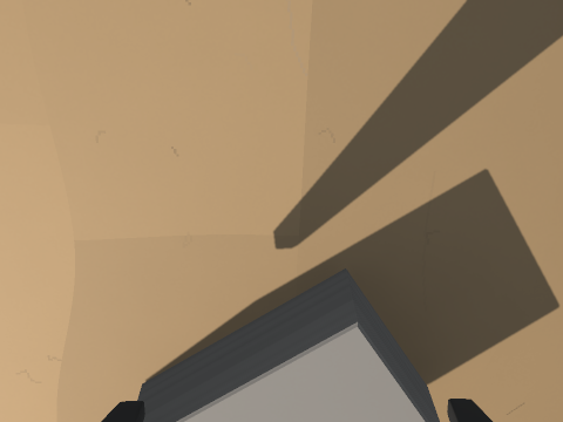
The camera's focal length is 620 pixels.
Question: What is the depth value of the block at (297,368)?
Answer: 0.139 m

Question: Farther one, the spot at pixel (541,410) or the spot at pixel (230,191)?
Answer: The spot at pixel (541,410)

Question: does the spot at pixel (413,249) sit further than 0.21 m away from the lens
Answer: Nope

